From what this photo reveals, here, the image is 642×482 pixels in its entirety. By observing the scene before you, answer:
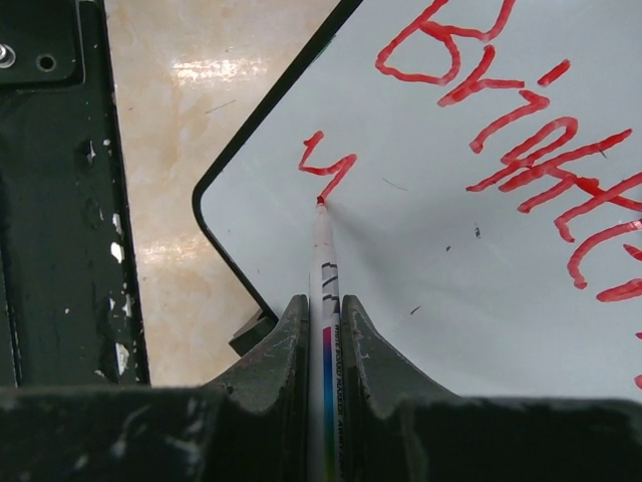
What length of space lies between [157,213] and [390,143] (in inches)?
6.33

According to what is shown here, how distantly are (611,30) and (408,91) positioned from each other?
0.193 ft

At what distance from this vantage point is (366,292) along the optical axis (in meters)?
0.196

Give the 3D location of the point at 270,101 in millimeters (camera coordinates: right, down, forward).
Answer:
(-20, -56, 178)

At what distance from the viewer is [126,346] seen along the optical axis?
25.3 cm

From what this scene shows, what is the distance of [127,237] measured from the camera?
0.260 meters

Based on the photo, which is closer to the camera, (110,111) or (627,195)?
(627,195)

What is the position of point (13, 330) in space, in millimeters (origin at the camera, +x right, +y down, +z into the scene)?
(-169, 49, 244)

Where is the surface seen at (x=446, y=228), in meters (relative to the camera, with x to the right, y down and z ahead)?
(0.047, -0.005, 0.159)

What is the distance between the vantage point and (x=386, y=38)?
141 mm

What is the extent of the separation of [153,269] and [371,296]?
137 mm

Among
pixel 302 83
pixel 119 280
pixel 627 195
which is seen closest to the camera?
pixel 627 195

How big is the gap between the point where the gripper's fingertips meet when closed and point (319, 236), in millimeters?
28

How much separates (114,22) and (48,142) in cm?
8.1

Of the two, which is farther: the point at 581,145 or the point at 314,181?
the point at 314,181

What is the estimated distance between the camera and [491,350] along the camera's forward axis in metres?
0.172

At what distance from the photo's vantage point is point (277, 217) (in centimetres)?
20.6

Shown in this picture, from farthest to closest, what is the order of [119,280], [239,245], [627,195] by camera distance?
[119,280] > [239,245] > [627,195]

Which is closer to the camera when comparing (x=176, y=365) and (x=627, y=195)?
(x=627, y=195)

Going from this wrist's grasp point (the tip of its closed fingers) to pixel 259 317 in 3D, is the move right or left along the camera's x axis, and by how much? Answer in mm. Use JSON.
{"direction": "left", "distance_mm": 37}

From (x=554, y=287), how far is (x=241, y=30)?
0.762 feet

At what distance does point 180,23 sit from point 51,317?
7.40 inches

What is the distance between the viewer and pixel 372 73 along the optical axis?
0.149 m

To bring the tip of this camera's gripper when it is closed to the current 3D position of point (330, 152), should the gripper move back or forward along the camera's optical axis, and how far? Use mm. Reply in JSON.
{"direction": "forward", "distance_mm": 24}

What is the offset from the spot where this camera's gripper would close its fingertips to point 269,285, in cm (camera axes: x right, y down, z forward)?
(-3.0, 0.2, 8.3)

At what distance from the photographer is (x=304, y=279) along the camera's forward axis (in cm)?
21.5

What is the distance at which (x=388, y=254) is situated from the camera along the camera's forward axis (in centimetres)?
17.9
